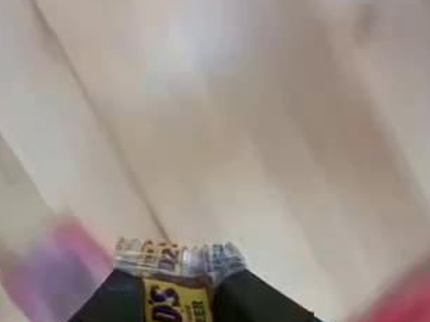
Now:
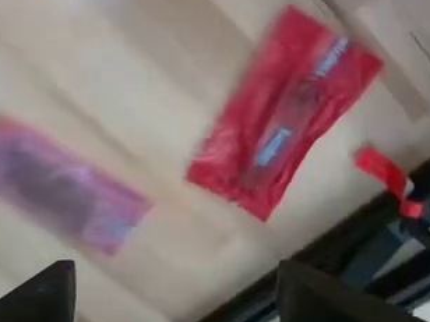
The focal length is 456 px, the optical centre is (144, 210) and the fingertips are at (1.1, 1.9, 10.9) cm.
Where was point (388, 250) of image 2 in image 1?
out of view
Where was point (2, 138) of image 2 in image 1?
[65, 257]
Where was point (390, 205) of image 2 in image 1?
out of view
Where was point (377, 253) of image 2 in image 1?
out of view
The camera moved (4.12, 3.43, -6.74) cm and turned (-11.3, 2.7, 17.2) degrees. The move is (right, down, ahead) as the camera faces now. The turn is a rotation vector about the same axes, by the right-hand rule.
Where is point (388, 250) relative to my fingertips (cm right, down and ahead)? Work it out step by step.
Same point in image 1: out of view, so can't triangulate
Depth ≈ 26.2 cm
Right of the camera = (x - centre x) × depth / focal length = (388 - 144) × 26.2 / 456 = 14.0 cm
Down from the camera = (y - centre y) × depth / focal length = (250 - 210) × 26.2 / 456 = 2.3 cm
Offset = (right, down, depth) - fingertips = (14.0, 2.3, 26.2) - (1.1, 1.9, 10.9) = (12.9, 0.4, 15.3) cm
Between the fingers? no
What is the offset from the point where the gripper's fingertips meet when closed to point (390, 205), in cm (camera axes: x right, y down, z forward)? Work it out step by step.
Same point in image 1: out of view, so can't triangulate
Depth ≈ 26.2 cm
Right of the camera = (x - centre x) × depth / focal length = (390 - 144) × 26.2 / 456 = 14.1 cm
Down from the camera = (y - centre y) × depth / focal length = (205 - 210) × 26.2 / 456 = -0.3 cm
Offset = (right, down, depth) - fingertips = (14.1, -0.3, 26.2) - (1.1, 1.9, 10.9) = (13.0, -2.2, 15.3) cm
Between the fingers? no
